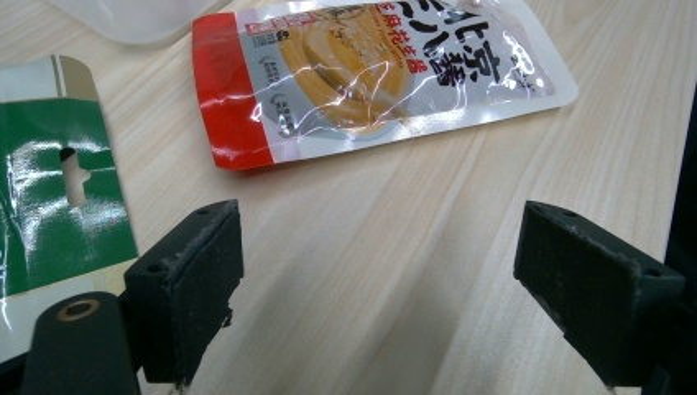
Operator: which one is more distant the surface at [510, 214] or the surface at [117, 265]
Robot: That's the surface at [510, 214].
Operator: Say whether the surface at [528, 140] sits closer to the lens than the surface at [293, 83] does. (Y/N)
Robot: N
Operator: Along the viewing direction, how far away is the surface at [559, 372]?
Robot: 0.115 m.
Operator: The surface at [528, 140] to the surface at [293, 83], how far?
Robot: I'd say 0.105 m.
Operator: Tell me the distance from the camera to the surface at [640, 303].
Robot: The depth is 0.061 m.
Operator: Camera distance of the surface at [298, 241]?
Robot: Somewhere near 0.130 m.
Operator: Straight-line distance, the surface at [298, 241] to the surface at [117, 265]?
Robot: It's about 0.060 m.
